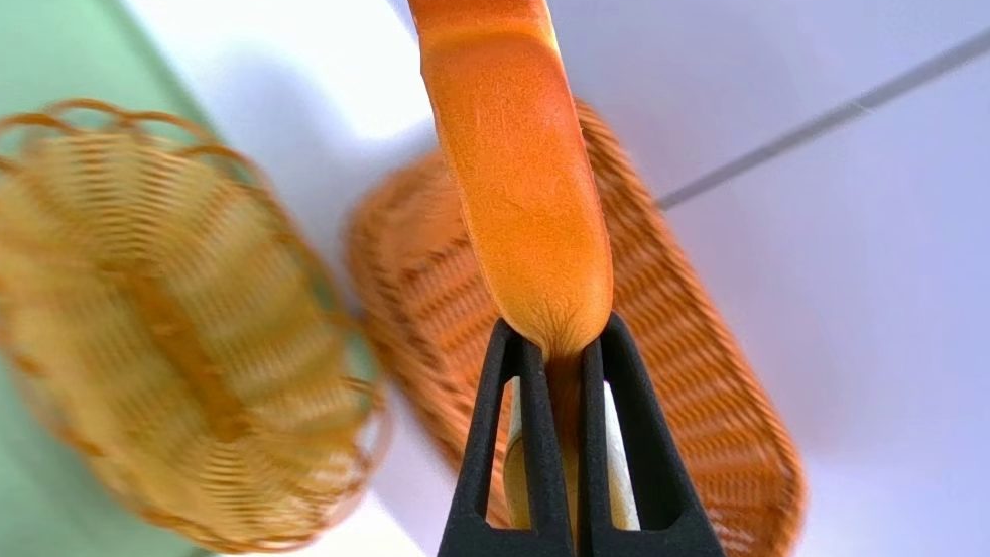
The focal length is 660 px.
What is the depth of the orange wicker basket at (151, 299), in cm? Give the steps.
Real size ~ 21.1 cm
Edge pixels: (28, 114), (309, 539)
Size in the image = sqrt((309 - 28)**2 + (539 - 114)**2) = 509 px
Distance from the camera = focal length * real size / size in the image = 660 * 21.1 / 509 = 27.4 cm
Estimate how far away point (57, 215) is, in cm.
23.6
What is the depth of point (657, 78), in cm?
34.2
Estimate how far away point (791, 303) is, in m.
0.37
